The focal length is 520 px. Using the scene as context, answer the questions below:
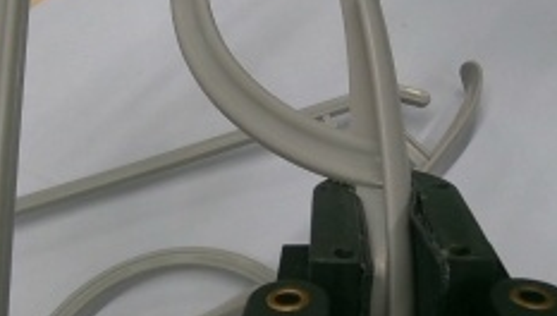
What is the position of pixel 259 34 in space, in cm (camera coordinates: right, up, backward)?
(-1.2, 8.1, -35.1)

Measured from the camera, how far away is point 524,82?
31.1 cm

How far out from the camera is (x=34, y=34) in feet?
1.188

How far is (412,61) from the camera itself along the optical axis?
1.076ft

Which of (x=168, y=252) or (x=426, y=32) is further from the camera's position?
(x=426, y=32)

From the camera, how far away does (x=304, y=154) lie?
10.2cm

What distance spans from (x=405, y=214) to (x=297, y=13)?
28.9 centimetres

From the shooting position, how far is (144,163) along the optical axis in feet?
0.950

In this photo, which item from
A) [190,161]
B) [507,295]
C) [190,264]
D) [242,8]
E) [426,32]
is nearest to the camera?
[507,295]

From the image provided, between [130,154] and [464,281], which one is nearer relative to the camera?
[464,281]

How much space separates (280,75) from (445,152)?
115 millimetres

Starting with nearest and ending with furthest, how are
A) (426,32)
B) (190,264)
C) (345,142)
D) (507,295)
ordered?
(507,295)
(345,142)
(190,264)
(426,32)

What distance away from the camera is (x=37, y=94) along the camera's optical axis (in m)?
0.331

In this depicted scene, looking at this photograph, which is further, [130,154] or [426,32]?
[426,32]

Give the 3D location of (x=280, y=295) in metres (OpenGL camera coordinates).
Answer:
(0.000, -0.019, -0.072)

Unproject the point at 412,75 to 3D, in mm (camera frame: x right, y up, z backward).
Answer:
(84, 52, -321)

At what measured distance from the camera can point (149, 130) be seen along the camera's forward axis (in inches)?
12.19

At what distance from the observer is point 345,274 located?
76mm

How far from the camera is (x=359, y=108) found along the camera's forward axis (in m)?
0.108

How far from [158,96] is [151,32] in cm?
5.8

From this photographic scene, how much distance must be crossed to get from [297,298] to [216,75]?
49 mm

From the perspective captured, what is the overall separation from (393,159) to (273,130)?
0.024 metres

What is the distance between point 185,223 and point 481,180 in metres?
0.160
